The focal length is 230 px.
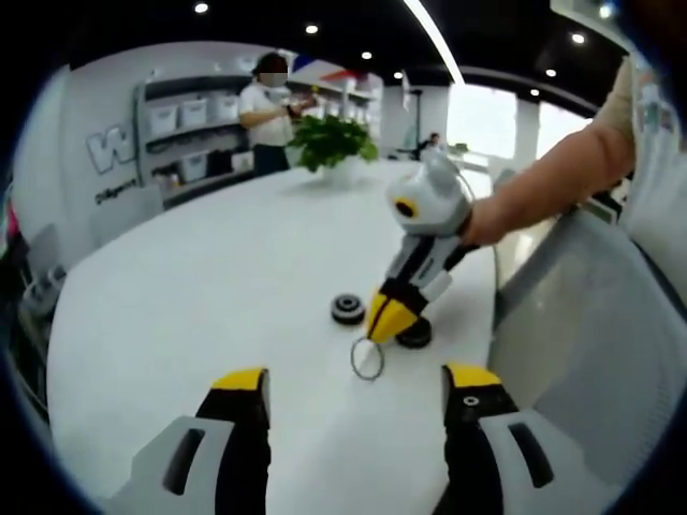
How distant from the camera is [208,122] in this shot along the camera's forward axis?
4.909 feet

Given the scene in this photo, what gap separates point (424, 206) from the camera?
0.20 m

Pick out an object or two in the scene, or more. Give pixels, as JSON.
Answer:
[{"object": "ring", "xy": [366, 359]}]

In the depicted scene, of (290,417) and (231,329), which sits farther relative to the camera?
(231,329)

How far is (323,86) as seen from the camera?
2400 mm

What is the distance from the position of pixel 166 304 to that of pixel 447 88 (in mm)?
5545

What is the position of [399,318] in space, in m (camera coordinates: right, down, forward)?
(0.046, 0.051, 0.209)

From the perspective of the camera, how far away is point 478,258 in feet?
1.33

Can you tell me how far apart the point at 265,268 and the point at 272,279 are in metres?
0.04

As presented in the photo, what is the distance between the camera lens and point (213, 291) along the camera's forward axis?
323 mm

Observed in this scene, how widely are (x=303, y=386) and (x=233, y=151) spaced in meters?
2.65

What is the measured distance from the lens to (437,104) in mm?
3813

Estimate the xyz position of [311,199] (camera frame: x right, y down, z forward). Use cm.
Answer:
(-13.1, -21.7, 73.8)

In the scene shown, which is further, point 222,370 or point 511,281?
point 511,281

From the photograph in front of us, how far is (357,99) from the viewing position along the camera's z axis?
10.674ft

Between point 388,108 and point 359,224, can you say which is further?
point 388,108

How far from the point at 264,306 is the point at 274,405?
14.9 centimetres

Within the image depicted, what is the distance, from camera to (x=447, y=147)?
3641mm
